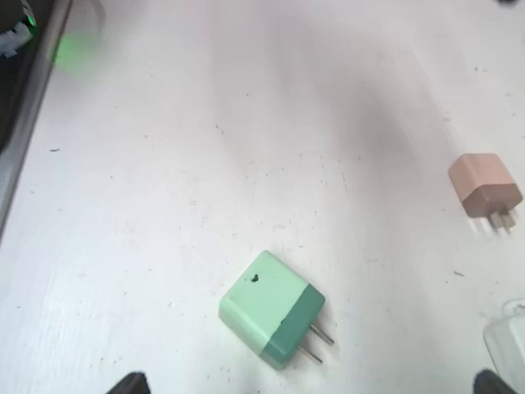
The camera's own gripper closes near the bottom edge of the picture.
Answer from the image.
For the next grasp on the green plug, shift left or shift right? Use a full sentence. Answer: To grasp the green plug, the jaws have to slide left.
